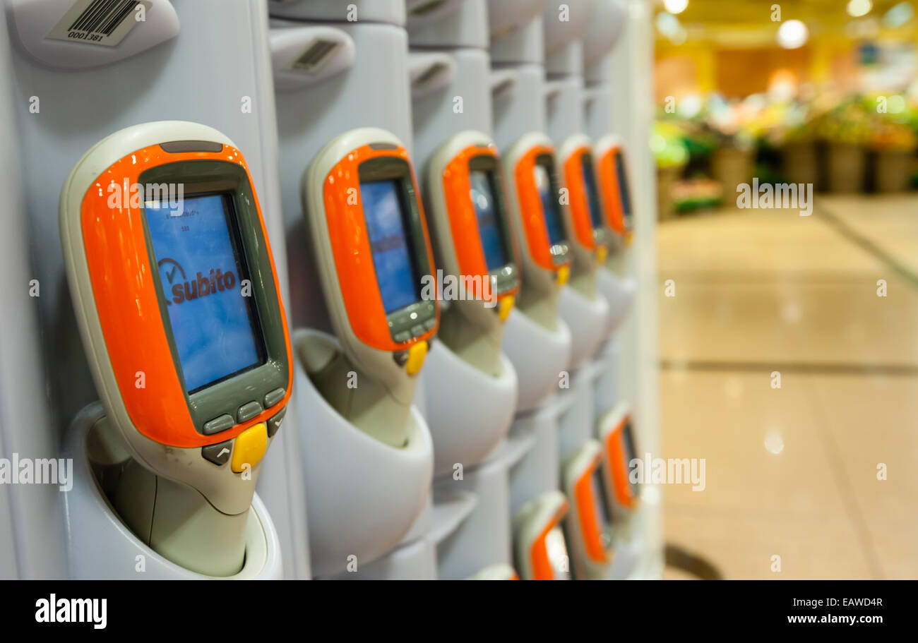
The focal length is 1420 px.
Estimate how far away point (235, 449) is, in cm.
45.1
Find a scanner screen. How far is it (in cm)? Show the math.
Position in the image: (204, 287)
Endpoints: (186, 197), (224, 377)
Size in the image = √((224 − 186)² + (377 − 197)²) = 184 px
Real size ≈ 5.9 cm
Depth = focal length × real size / size in the image = 1420 × 5.9 / 184 = 45.5 cm
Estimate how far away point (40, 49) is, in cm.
44.6
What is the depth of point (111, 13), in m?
0.45
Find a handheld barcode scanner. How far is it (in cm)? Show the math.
Position in the image: (177, 330)
Endpoints: (152, 125), (210, 572)
Size in the image = √((210 − 152)² + (572 − 125)²) = 451 px
Real size ≈ 14.1 cm
Depth = focal length × real size / size in the image = 1420 × 14.1 / 451 = 44.4 cm
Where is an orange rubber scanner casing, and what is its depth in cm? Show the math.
Position in the image: (143, 303)
Endpoints: (121, 161), (174, 444)
Size in the image = √((174 − 121)² + (444 − 161)²) = 288 px
Real size ≈ 8.4 cm
Depth = focal length × real size / size in the image = 1420 × 8.4 / 288 = 41.4 cm
